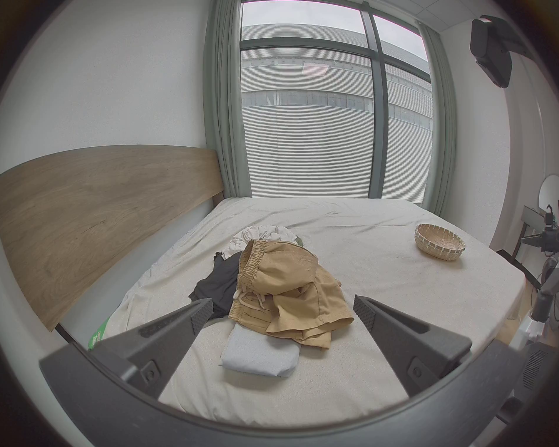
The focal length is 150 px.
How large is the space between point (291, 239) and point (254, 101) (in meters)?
1.388

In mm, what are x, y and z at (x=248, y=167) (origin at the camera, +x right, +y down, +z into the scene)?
(-304, -552, 1441)

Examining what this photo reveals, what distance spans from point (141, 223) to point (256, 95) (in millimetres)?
1455

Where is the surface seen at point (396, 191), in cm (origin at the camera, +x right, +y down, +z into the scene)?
(131.1, -35.9, 142.4)

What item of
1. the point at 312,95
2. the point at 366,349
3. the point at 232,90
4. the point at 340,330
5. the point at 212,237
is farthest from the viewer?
the point at 312,95

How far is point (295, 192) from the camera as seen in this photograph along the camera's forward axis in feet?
5.024

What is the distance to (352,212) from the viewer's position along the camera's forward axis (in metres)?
1.017

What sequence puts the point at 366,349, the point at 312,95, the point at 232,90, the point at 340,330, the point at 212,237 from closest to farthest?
the point at 366,349, the point at 340,330, the point at 212,237, the point at 232,90, the point at 312,95

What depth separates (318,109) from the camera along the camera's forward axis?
1224mm

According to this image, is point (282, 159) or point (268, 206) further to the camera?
point (282, 159)

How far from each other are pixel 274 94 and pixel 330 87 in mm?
557

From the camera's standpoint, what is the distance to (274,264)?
1.116 feet

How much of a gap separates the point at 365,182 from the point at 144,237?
1865 mm

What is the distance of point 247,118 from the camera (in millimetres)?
1270

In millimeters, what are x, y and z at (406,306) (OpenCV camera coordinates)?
(366, 240, 324)

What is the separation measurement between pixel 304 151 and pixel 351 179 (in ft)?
1.864

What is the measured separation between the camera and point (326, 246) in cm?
64.5

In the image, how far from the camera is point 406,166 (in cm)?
130.8

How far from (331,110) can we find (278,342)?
1.728 metres

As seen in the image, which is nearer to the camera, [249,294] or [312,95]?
[249,294]

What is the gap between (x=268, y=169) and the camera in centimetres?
144.5

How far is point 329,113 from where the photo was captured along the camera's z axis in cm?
123.7

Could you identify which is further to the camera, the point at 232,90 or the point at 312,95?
the point at 312,95
